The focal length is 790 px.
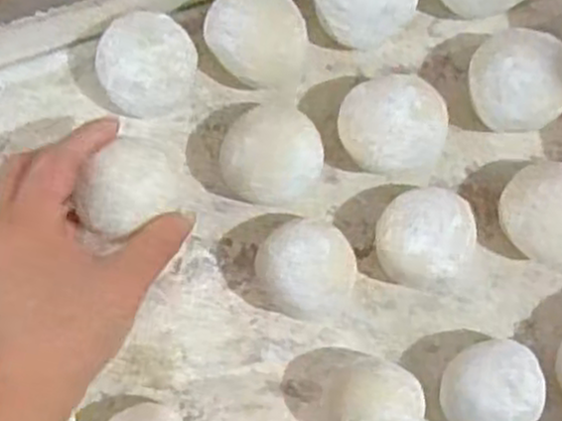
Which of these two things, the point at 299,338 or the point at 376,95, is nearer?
the point at 376,95

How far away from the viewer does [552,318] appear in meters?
0.437

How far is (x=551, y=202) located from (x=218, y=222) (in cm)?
19.2

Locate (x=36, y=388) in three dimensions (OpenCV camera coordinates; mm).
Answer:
(-109, 80, 354)

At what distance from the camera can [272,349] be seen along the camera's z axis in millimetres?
463

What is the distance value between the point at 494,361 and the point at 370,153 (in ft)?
0.421

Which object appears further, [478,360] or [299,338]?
[299,338]

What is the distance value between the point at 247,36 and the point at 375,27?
68mm

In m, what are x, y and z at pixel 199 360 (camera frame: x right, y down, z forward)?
(-0.049, 0.091, 0.472)

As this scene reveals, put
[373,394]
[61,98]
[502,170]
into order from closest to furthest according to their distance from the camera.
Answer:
[373,394] < [502,170] < [61,98]

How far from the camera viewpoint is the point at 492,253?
440 millimetres

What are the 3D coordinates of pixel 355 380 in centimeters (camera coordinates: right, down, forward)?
(4.0, 9.0, 40.8)

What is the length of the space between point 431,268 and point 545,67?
11.7 cm

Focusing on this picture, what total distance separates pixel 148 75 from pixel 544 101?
0.208m

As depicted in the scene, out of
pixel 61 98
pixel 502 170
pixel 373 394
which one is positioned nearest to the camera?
pixel 373 394

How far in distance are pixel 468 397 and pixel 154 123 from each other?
243 mm

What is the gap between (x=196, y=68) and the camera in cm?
46.1

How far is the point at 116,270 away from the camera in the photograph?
38.8 cm

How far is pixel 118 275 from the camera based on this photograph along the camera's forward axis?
388 millimetres

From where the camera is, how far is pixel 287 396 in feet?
1.513

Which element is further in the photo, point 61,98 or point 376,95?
point 61,98

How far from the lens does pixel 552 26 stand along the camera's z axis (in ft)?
1.448

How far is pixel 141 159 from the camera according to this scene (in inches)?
16.26
